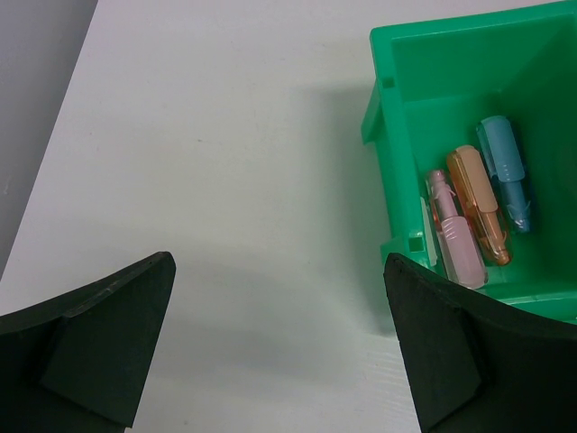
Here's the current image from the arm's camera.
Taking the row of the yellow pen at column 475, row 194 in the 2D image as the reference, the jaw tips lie below it.
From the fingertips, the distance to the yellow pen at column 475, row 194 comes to 6.3 in.
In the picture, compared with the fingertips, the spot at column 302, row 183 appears higher.
